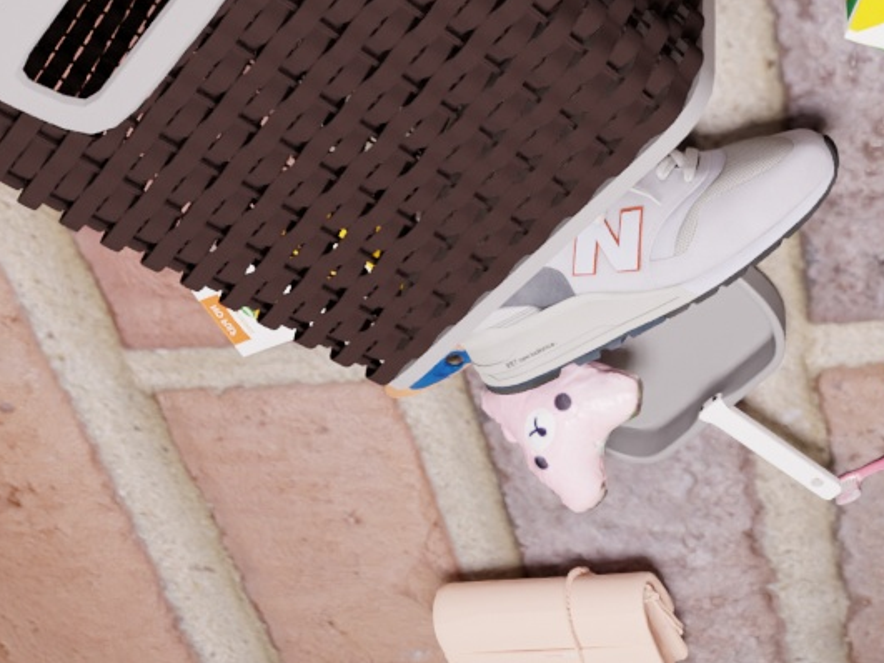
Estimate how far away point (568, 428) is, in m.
0.885
